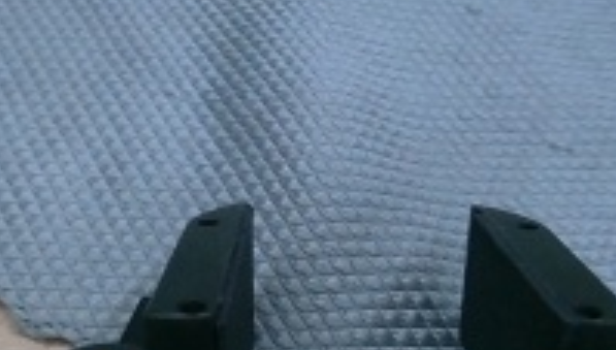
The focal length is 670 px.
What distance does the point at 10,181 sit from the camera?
0.117 meters

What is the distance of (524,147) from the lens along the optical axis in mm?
142

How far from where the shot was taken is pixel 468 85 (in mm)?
150

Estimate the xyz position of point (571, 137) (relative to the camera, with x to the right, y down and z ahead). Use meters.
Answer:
(0.056, -0.008, 0.145)

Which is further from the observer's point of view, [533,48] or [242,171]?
[533,48]

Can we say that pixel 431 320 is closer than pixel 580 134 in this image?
Yes

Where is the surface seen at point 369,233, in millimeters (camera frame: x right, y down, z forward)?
(10, 9, 106)

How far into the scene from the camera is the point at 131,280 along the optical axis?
0.318 ft

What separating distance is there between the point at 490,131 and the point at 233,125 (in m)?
0.054

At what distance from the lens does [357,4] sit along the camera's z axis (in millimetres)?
160

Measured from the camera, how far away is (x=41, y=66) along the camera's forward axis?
138mm

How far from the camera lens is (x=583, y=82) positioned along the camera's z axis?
156mm

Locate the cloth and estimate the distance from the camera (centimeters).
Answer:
(416, 54), 15.4 centimeters

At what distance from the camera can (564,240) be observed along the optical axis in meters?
0.119

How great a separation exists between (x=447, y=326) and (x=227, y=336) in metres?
0.040

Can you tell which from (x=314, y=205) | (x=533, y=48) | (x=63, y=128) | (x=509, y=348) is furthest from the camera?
(x=533, y=48)

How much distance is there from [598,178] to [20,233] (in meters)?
0.113

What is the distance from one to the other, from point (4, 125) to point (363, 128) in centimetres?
6.9
